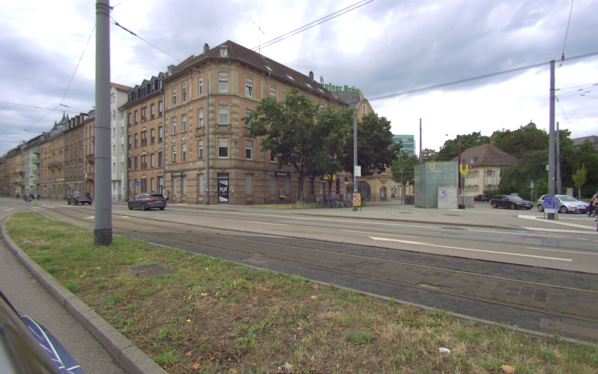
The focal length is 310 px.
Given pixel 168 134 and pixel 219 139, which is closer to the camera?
pixel 219 139

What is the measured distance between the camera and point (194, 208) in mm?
30021

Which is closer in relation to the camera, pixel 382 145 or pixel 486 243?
pixel 486 243

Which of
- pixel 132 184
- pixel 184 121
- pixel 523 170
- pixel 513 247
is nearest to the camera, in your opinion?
pixel 513 247

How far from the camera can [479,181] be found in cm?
6830

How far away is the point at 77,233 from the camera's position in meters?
10.2

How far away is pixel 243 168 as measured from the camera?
112 ft

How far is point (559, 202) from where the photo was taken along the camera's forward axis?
1795 centimetres

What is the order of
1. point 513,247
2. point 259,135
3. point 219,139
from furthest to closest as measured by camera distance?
point 219,139 > point 259,135 > point 513,247

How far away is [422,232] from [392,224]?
3.70m

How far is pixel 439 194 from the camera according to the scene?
87.7 feet

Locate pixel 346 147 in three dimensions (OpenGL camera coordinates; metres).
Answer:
(6.96, 4.90, -41.11)

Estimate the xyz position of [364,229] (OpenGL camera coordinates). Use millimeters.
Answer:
(2950, -1786, -13000)

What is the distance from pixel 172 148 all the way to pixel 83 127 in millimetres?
35580

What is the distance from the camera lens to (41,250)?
7538mm

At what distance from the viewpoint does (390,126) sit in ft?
124

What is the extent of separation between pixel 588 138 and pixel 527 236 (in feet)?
184

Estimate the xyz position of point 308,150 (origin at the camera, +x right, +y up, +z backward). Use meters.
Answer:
(1.33, 3.27, -29.67)

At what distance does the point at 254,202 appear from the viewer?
35625mm

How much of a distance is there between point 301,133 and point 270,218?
13.0m

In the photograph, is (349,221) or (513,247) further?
(349,221)

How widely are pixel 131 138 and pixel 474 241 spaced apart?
48.7 meters

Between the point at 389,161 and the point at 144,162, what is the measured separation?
1339 inches
